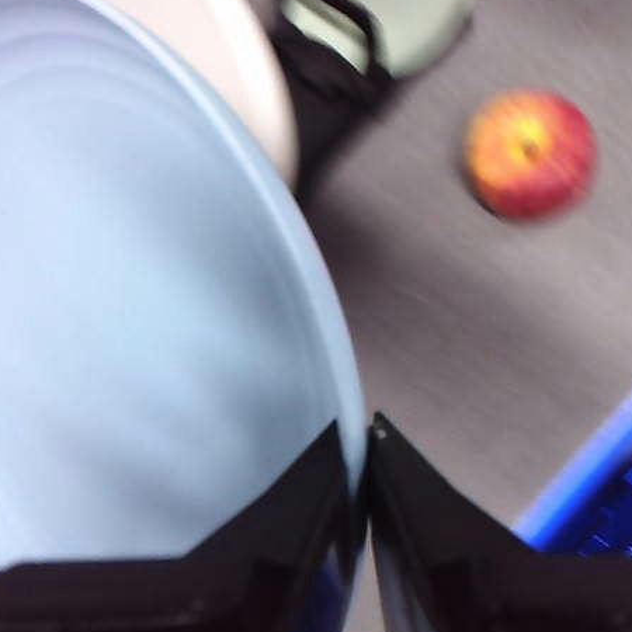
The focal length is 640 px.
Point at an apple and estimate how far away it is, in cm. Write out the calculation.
Pixel: (531, 155)
Opposite edges: (529, 91), (529, 219)
Size in the image = 219 - 91 = 128 px
Real size ≈ 7.4 cm
Distance = focal length * real size / size in the image = 640 * 7.4 / 128 = 37.0 cm
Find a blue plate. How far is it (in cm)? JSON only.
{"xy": [99, 291], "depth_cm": 17.2}
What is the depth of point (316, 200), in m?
0.448
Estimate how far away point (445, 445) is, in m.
0.373
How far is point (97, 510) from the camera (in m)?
0.189
